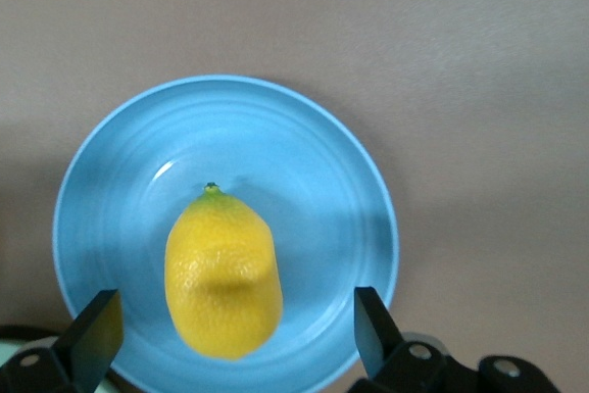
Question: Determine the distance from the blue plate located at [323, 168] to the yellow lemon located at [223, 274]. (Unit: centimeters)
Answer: 8.2 centimeters

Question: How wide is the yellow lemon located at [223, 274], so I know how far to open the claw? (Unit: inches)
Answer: 2.2 inches

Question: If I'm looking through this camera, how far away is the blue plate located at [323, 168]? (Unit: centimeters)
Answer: 22.4 centimeters

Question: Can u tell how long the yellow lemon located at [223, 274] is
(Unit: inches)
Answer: 3.4 inches

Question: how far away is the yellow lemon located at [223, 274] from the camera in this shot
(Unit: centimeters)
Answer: 18.2 centimeters

